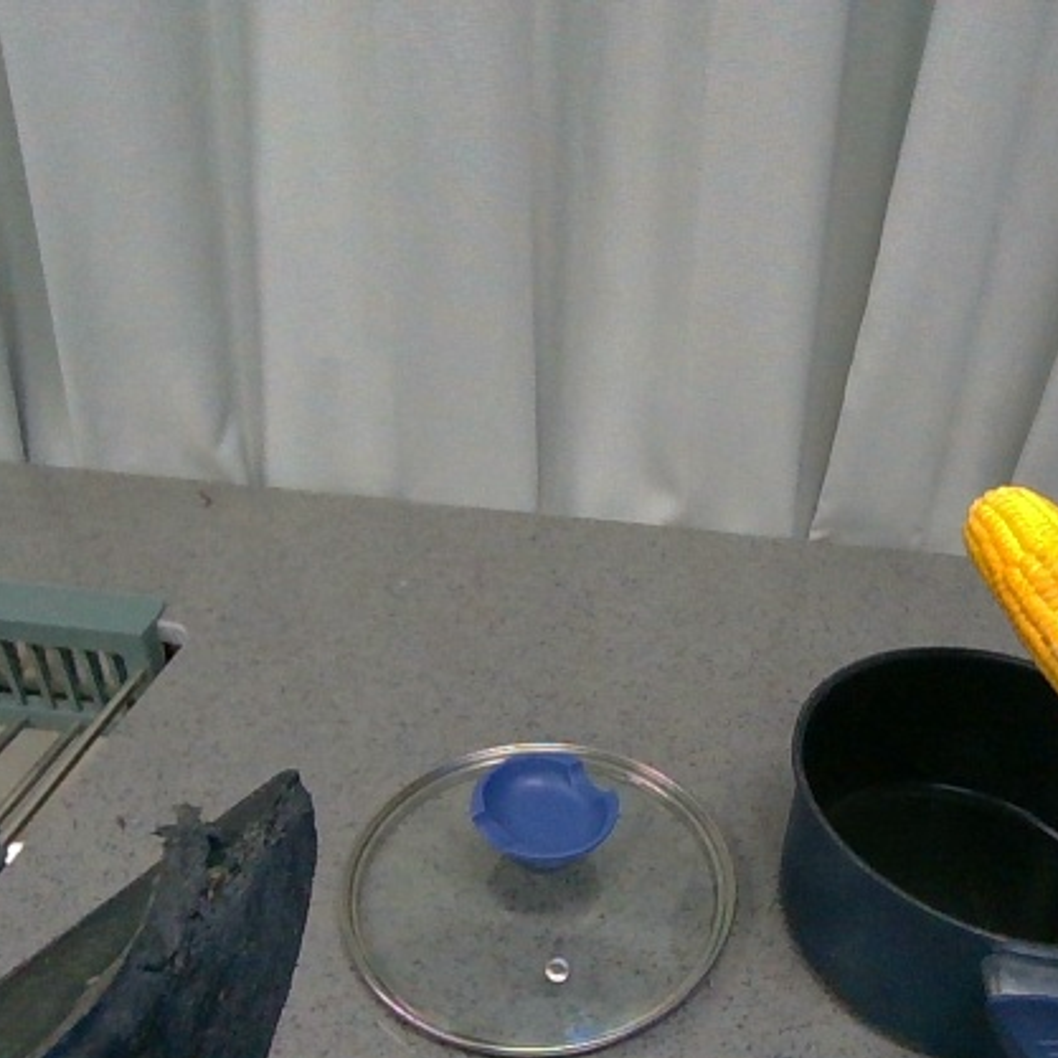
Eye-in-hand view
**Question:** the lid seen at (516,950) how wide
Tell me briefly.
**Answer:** About 16.8 centimetres, judging by the image.

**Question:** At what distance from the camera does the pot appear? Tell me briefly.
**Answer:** About 45.8 centimetres.

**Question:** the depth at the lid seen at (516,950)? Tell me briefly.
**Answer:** 41.8 centimetres.

